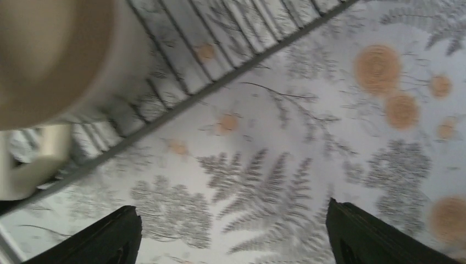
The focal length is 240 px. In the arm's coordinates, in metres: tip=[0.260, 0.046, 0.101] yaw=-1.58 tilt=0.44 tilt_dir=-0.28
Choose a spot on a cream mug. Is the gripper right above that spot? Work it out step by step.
Cream mug: at (75, 46)
Where the gripper would land: (225, 174)
Gap right in the image ~ -0.059 m
Gap up in the image ~ 0.065 m
Image right, in the arm's axes = (cos(yaw), sin(yaw)) = (cos(-1.58), sin(-1.58)) = (-0.009, -1.000)
Image up, in the arm's axes = (-sin(yaw), cos(yaw)) = (1.000, -0.009)
Move = gap right * image right + gap up * image up = -0.059 * (-0.009, -1.000) + 0.065 * (1.000, -0.009) = (0.066, 0.058) m
Target = tip + move = (0.260, 0.046) + (0.066, 0.058) = (0.326, 0.104) m
Length of the move = sqrt(0.066**2 + 0.058**2) = 0.088 m
Lined up (within 0.02 m)? 0.088 >= 0.02, so no
